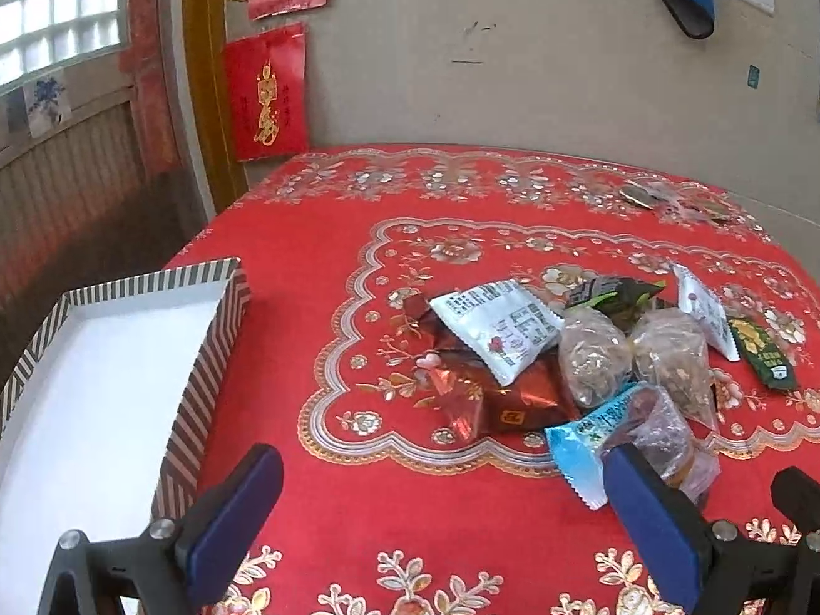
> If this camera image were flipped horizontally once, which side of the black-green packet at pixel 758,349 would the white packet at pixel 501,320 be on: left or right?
right
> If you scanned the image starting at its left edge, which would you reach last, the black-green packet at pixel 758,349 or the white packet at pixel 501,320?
the black-green packet
